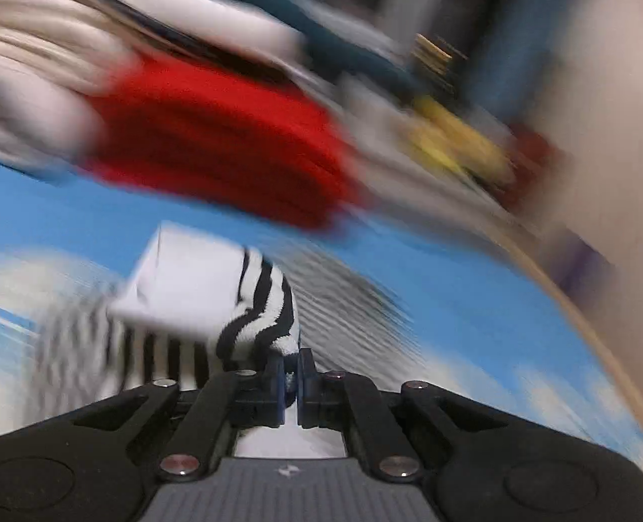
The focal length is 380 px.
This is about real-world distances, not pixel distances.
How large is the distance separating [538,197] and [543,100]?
669 millimetres

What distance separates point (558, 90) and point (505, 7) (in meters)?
0.654

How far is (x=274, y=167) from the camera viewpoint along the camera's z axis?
0.677m

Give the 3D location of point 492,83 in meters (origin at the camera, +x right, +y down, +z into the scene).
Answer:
(0.881, -0.889, 1.603)

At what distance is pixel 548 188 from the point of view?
1330 millimetres

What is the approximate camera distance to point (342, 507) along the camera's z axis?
0.164 ft

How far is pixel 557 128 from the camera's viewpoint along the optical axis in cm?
132.9

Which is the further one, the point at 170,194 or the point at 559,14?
the point at 559,14

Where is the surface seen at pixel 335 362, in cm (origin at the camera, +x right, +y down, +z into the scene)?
(1.8, 13.0, 46.8)

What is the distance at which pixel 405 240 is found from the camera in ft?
3.214

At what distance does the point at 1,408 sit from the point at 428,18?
2.178 meters

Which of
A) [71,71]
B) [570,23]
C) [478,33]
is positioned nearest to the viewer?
[71,71]

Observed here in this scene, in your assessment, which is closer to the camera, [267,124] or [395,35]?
[267,124]

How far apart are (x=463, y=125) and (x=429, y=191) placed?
33.8cm

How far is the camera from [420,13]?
1.615 m

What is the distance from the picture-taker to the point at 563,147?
1274mm

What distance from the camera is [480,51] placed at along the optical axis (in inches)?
67.62

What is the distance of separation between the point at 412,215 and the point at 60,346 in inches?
42.58

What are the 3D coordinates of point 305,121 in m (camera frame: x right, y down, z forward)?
(-0.029, -0.275, 0.706)

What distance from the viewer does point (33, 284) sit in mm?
369

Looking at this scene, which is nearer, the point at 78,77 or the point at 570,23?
the point at 78,77

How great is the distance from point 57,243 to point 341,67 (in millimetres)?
688

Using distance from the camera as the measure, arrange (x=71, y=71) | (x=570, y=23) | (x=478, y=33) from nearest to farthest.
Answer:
(x=71, y=71) < (x=570, y=23) < (x=478, y=33)
